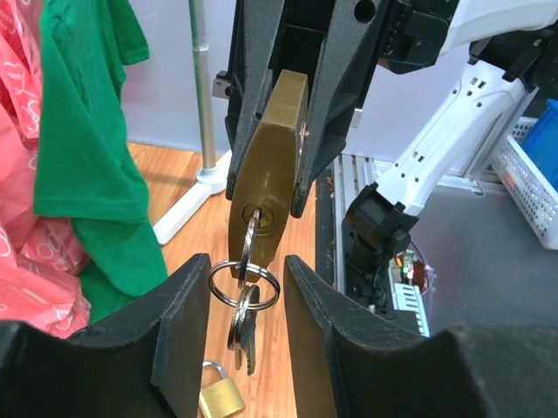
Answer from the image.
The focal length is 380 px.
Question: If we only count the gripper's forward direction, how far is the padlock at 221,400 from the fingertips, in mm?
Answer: 32 mm.

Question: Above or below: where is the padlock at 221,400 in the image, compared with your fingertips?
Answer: Below.

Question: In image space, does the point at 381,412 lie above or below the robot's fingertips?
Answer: Below.

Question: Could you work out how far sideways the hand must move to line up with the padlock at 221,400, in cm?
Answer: 2.8 cm left.

